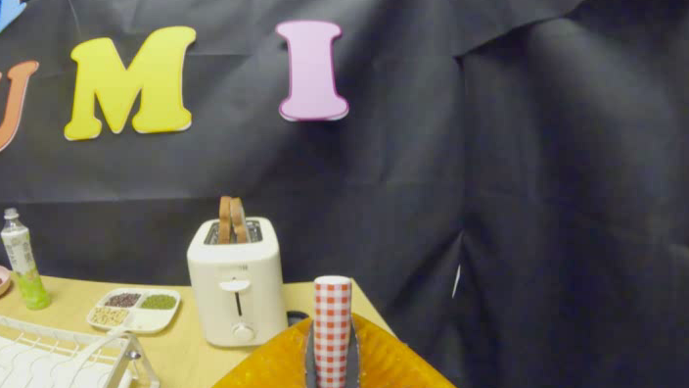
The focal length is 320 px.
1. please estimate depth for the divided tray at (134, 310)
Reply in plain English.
About 423 millimeters.
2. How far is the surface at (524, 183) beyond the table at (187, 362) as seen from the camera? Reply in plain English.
The surface at (524, 183) is 271 millimeters farther back.
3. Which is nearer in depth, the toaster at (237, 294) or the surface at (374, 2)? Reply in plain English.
That's the toaster at (237, 294).
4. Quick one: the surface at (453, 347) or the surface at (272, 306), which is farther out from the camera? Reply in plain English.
The surface at (453, 347) is more distant.
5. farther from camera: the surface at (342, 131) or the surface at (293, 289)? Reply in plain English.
Looks like the surface at (342, 131).
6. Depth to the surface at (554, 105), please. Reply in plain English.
489 millimeters from the camera.
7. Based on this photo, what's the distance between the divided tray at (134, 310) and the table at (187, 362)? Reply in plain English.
They're about 185 millimeters apart.
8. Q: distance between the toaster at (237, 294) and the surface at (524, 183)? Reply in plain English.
I get 594 millimeters.
